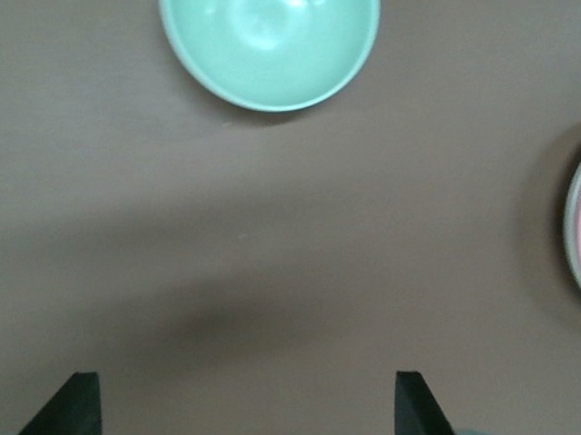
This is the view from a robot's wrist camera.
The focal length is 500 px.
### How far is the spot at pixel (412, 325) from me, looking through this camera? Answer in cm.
41 cm

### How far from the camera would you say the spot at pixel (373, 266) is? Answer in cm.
40 cm

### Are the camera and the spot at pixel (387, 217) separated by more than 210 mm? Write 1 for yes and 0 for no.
1

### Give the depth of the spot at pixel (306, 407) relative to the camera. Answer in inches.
16 in

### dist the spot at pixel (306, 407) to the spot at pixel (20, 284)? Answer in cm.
23 cm

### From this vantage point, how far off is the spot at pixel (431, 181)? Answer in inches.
16 in

